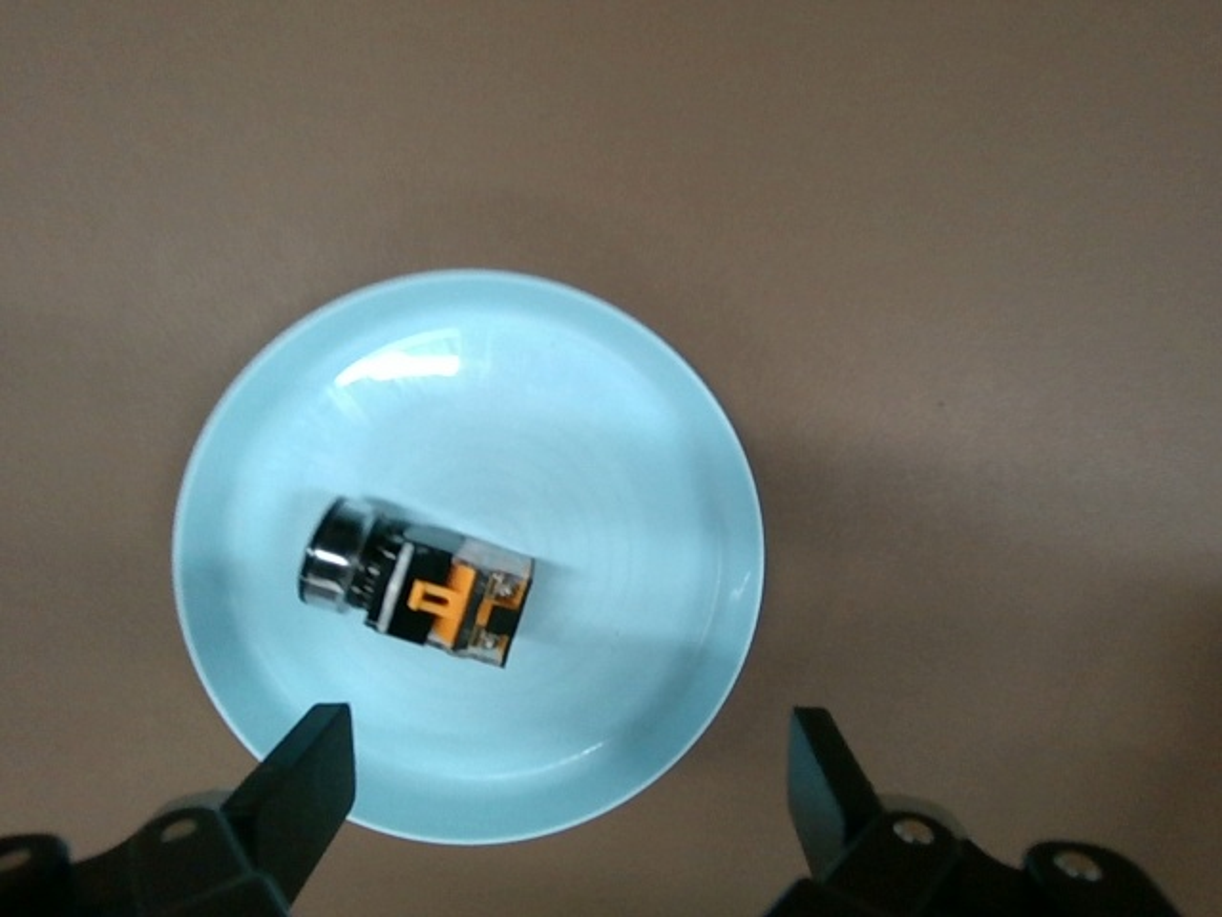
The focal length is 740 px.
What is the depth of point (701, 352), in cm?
25.4
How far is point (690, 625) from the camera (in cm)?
25.4
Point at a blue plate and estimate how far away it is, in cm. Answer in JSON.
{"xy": [632, 400], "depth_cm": 24.6}
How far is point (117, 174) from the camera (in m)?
0.23
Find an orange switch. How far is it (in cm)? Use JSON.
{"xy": [421, 589], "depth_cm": 21.5}
